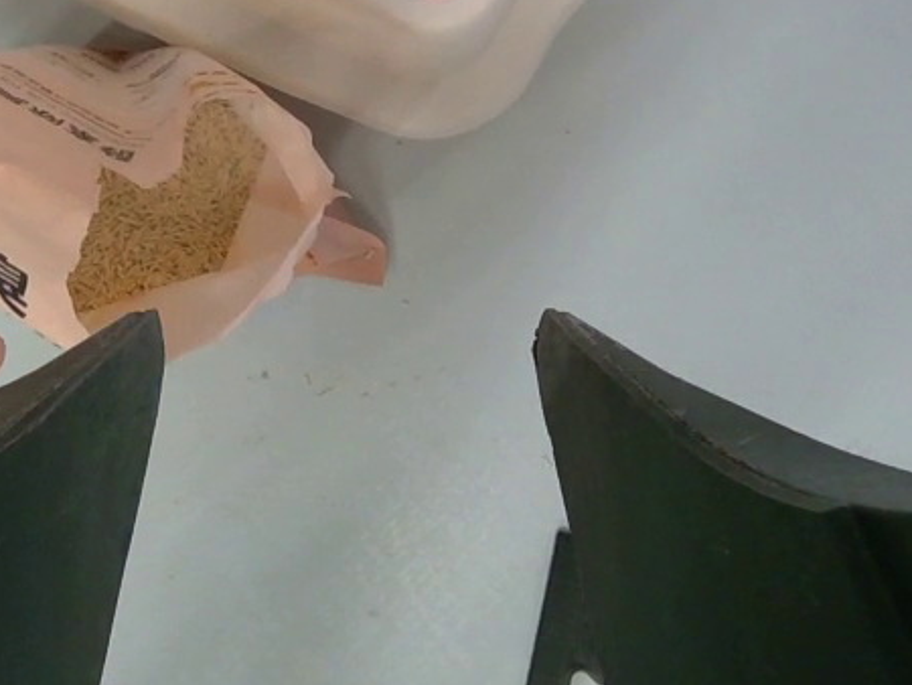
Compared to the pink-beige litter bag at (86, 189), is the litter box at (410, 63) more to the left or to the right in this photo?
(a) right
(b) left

a

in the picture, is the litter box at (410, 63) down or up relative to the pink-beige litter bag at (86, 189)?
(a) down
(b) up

b

